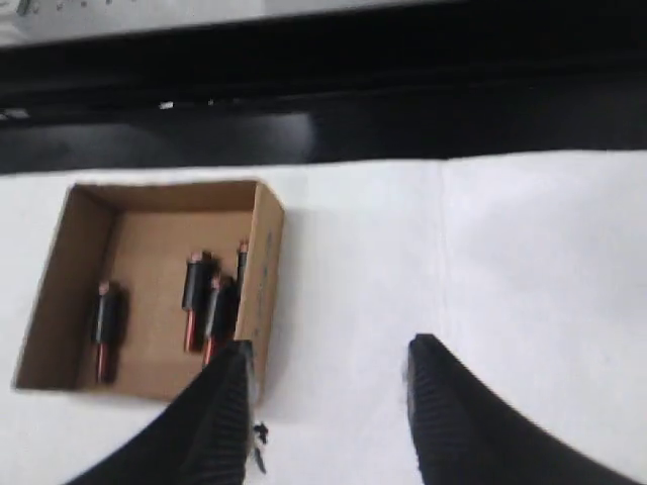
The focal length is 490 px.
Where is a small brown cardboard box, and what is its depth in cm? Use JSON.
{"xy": [131, 236], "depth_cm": 39.9}
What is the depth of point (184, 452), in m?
0.080
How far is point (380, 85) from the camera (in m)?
0.403
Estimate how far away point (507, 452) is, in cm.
7.2
